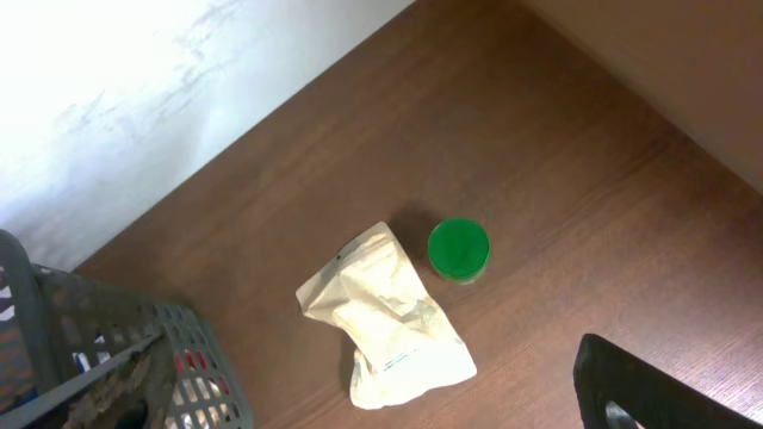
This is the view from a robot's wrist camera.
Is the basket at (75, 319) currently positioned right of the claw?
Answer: no
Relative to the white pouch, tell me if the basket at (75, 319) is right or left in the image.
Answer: left
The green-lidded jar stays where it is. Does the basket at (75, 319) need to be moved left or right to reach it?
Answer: right
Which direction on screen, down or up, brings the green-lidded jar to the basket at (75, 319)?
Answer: down
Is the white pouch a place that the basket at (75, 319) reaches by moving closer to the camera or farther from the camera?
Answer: farther
